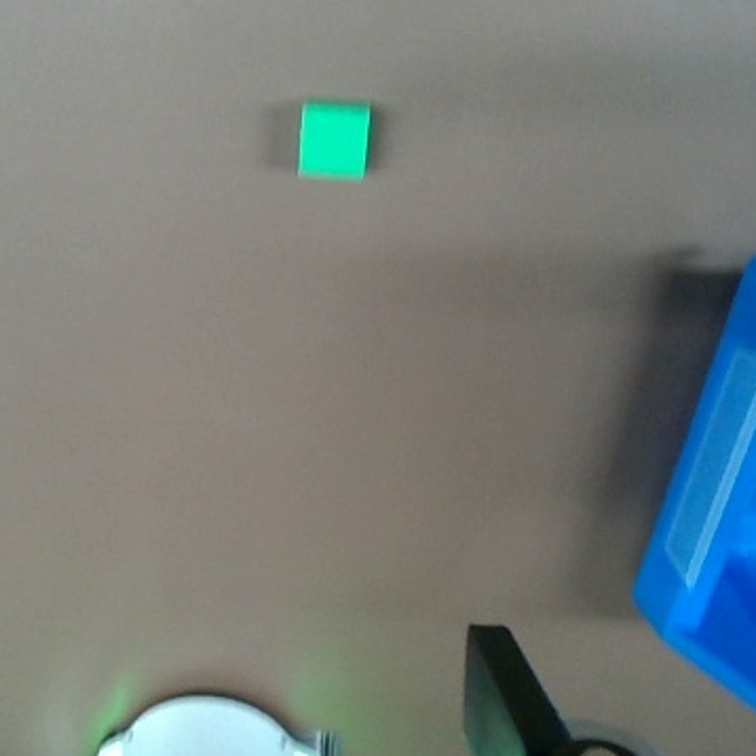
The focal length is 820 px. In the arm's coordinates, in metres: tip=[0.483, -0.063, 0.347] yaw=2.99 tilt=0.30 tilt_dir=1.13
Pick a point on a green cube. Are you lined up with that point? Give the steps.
Green cube: at (332, 144)
Spot straight below the gripper: (311, 259)
Error right in the picture ≈ 0.012 m
Error up in the picture ≈ 0.069 m
Picture right, in the arm's axes = (cos(yaw), sin(yaw)) = (cos(2.99), sin(2.99)) = (-0.989, 0.151)
Picture up, in the arm's axes = (-sin(yaw), cos(yaw)) = (-0.151, -0.989)
Move = error right × picture right + error up × picture up = 0.012 × (-0.989, 0.151) + 0.069 × (-0.151, -0.989) = (-0.022, -0.066) m
Target = tip + move = (0.483, -0.063) + (-0.022, -0.066) = (0.461, -0.129) m
Length of the move = √((-0.022)² + (-0.066)²) = 0.070 m
Lined up (within 0.02 m)? 0.070 ≥ 0.02, so no
